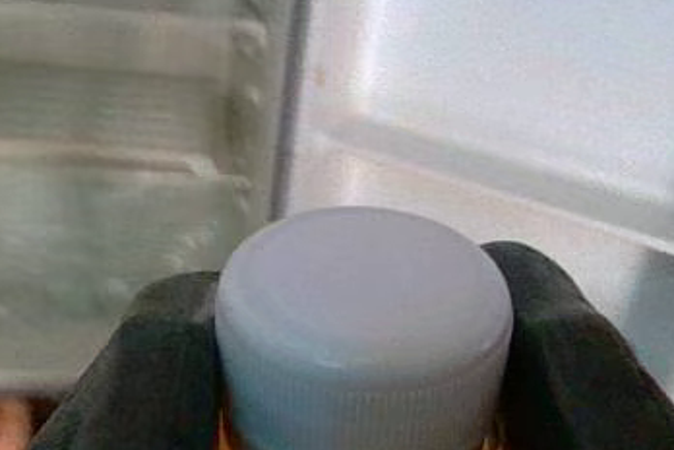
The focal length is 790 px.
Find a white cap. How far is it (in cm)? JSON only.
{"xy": [365, 319], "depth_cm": 7.0}
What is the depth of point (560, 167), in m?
0.61
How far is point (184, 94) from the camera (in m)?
1.00
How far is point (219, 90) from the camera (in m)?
1.03
